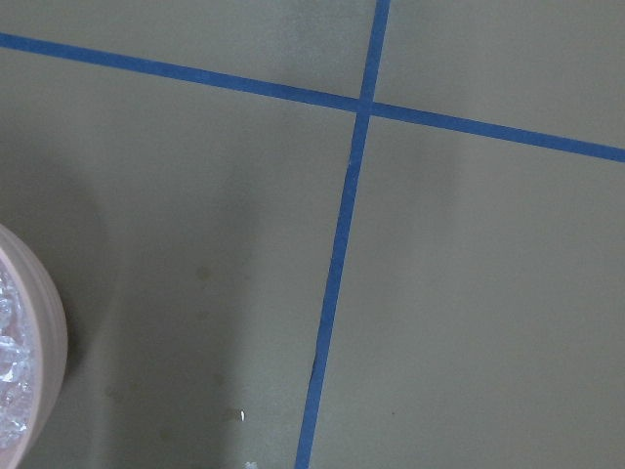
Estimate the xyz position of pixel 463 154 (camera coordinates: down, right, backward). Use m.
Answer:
(-0.058, 0.111, -0.336)

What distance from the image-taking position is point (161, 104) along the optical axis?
0.33 m

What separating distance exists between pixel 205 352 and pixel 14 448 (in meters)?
0.12

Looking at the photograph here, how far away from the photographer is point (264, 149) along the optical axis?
1.079ft

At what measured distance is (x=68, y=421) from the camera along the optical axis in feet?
1.05

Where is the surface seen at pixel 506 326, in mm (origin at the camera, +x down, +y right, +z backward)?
(70, 143, -336)

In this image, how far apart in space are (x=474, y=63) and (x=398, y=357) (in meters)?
0.23

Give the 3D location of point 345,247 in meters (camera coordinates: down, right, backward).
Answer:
(0.011, 0.023, -0.331)

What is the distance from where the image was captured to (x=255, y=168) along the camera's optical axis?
0.33m

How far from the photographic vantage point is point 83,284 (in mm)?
322

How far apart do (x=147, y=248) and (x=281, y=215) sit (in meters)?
0.10

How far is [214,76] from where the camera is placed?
1.074ft

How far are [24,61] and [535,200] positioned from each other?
15.19 inches

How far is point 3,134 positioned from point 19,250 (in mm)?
123

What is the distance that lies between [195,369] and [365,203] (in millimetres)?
172

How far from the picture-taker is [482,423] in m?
0.34

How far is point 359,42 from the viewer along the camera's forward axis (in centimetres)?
33.3

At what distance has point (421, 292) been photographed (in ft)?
1.09
